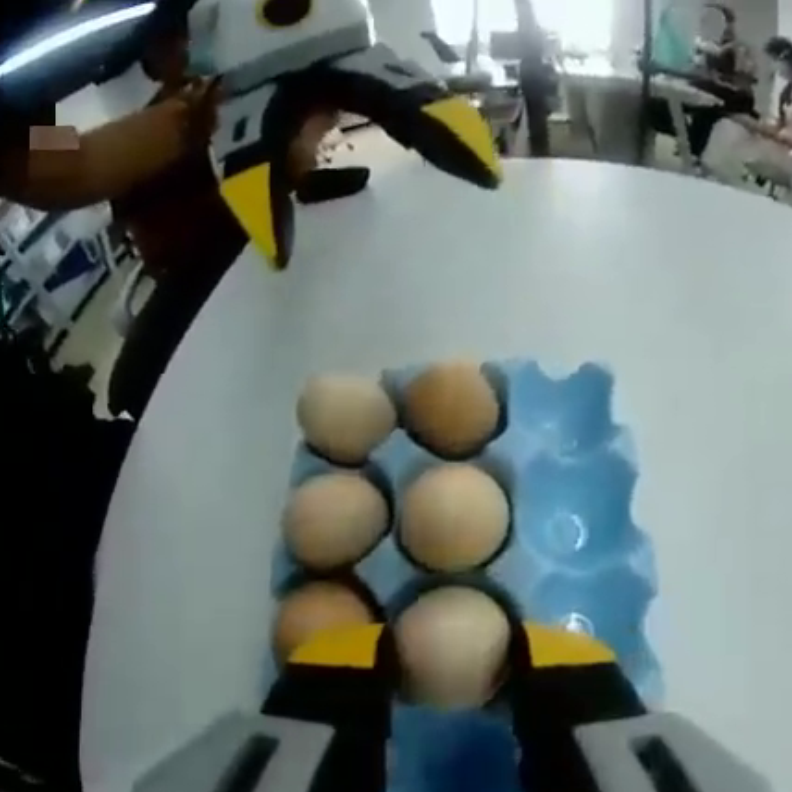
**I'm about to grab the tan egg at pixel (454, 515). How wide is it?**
I'd put it at 3.8 centimeters.

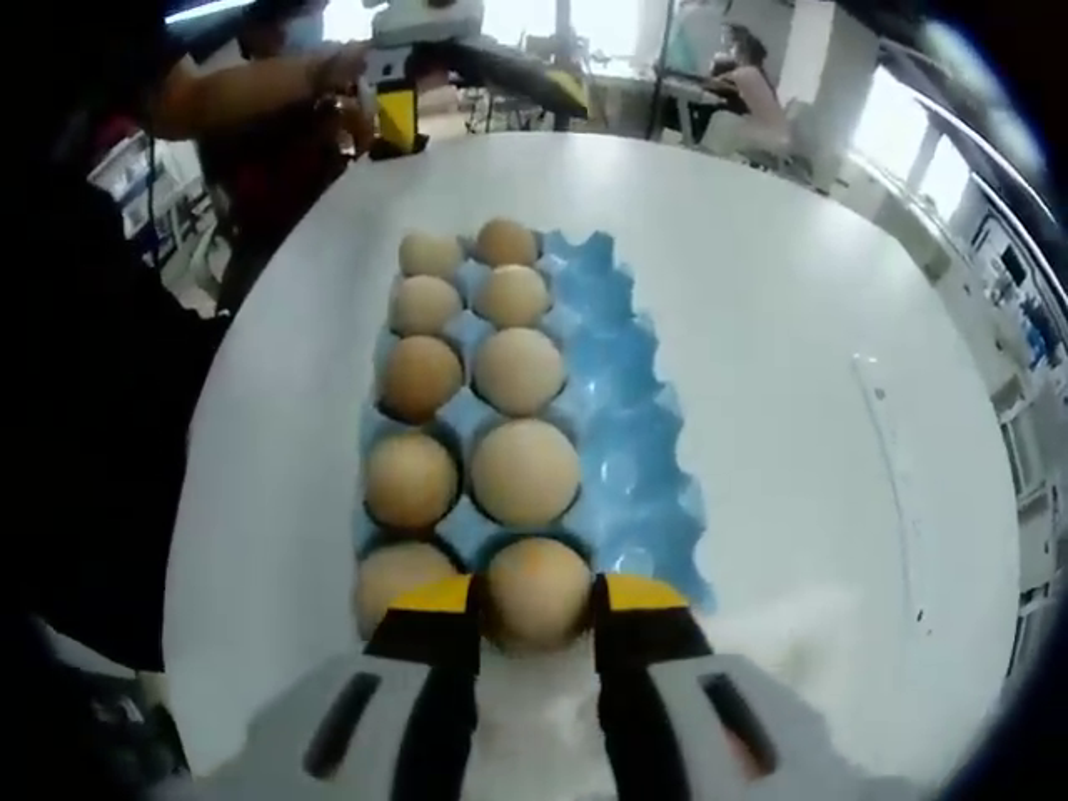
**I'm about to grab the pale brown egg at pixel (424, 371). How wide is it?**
I'd put it at 3.9 centimeters.

